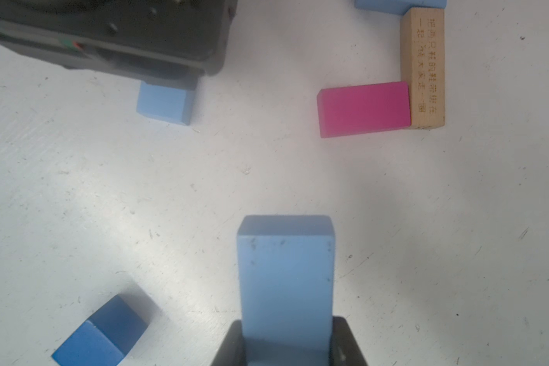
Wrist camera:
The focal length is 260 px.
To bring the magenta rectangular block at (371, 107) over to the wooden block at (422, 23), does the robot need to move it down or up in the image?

up

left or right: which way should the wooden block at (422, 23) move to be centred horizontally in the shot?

left

